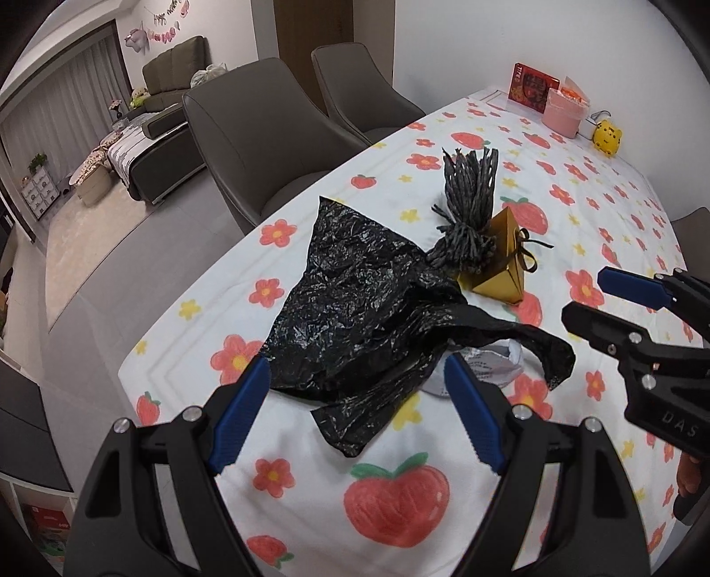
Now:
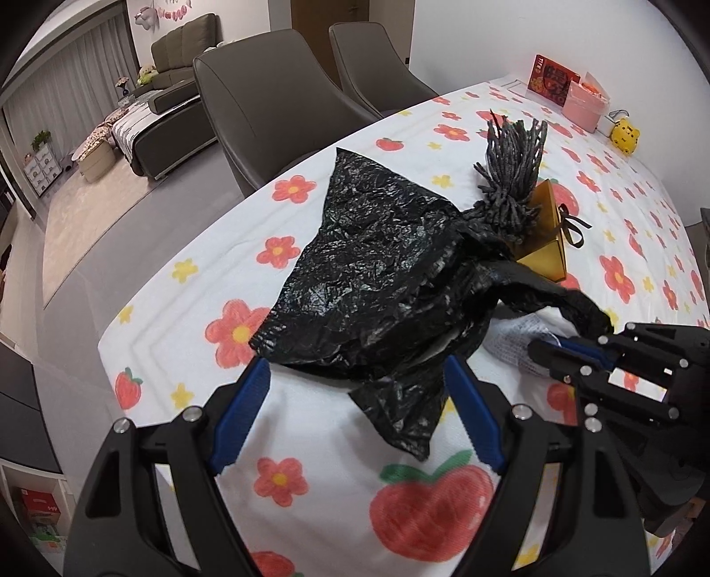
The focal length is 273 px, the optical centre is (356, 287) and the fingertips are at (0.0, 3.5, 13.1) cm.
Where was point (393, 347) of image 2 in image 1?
[350, 378]
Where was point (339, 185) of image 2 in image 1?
[321, 232]
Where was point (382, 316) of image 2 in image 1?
[343, 353]
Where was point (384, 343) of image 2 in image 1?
[342, 374]
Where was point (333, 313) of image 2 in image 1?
[312, 346]
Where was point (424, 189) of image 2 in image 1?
[394, 233]
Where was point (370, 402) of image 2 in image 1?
[323, 418]
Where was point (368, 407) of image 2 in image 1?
[321, 422]
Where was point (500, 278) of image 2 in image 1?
[441, 323]
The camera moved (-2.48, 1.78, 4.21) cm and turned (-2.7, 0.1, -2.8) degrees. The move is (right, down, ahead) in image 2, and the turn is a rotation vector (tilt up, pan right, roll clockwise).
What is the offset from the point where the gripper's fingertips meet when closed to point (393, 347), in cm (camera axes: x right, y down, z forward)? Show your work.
In image 1: (350, 378)
Lens distortion: small
Corrected for the turn = (350, 378) rotated by (2.7, -0.1, 2.8) degrees = (346, 364)
Parallax in x = 346 - 393 = -47 px
Pixels from centre = 346 - 356 = -10 px
Depth = (focal length × move right - pixels from centre × move ahead) / parallax = (273 × (-2.48) - (-10) × 4.21) / (-47) = (-677.04 - (-42.1)) / (-47) = -634.94 / (-47) = 13.5 cm
Right of the camera = (x - centre x) × depth / focal length = (393 - 356) × 13.5 / 273 = 1.8 cm
Down from the camera = (y - centre y) × depth / focal length = (347 - 287) × 13.5 / 273 = 3.0 cm
Offset = (right, down, depth) - fingertips = (1.8, 3.0, 13.5) - (0.0, 3.5, 13.1) = (1.8, -0.5, 0.4) cm
Between the fingers? maybe
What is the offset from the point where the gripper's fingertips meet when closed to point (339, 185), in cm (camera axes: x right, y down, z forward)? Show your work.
In image 1: (321, 232)
Lens distortion: too large to triangulate
Depth ≈ 23.8 cm
Right of the camera ≈ -1.6 cm
Down from the camera ≈ -9.4 cm
Offset = (right, down, depth) - fingertips = (-1.6, -9.4, 23.8) - (0.0, 3.5, 13.1) = (-1.6, -12.9, 10.7) cm
Between the fingers? no
